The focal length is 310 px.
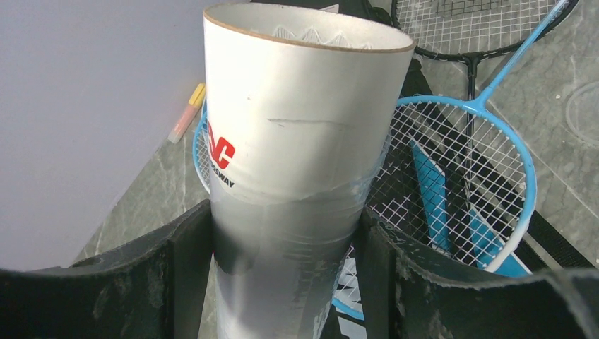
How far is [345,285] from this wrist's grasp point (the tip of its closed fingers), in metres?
0.20

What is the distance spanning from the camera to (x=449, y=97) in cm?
35.0

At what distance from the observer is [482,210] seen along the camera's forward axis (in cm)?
29.7

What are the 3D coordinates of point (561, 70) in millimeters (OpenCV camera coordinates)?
(267, -102, 307)

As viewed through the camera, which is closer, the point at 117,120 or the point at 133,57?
the point at 133,57

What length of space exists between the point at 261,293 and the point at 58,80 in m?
0.46

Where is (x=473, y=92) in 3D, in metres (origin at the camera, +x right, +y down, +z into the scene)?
(0.189, -0.086, 0.327)

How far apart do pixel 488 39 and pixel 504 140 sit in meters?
0.12

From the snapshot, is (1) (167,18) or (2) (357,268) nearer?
(2) (357,268)

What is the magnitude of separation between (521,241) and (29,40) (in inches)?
23.21

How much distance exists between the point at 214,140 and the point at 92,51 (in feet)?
1.46

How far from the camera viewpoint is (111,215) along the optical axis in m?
0.56

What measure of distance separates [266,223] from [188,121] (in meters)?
0.49

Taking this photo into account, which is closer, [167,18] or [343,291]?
[343,291]

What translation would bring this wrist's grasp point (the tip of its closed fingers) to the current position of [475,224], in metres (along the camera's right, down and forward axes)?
(0.174, 0.033, 0.138)

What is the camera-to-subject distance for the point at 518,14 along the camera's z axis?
0.34 metres

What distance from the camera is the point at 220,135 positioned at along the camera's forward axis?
0.09 metres

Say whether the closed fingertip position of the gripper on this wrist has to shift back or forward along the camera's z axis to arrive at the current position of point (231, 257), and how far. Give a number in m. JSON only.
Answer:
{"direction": "back", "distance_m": 0.033}

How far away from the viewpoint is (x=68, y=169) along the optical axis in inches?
19.08

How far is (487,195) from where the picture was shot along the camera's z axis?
30.2cm

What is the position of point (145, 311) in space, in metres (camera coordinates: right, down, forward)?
(-0.038, 0.034, 0.074)

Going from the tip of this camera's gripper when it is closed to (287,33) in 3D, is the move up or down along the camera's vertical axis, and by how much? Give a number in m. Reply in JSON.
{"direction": "up", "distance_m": 0.070}

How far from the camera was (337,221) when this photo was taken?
4.02 inches

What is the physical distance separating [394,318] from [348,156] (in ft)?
0.15

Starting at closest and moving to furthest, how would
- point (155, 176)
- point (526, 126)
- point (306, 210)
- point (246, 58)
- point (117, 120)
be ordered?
1. point (246, 58)
2. point (306, 210)
3. point (526, 126)
4. point (117, 120)
5. point (155, 176)

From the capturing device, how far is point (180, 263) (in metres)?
0.10

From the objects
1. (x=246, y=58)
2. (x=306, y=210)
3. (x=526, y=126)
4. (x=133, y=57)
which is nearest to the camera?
(x=246, y=58)
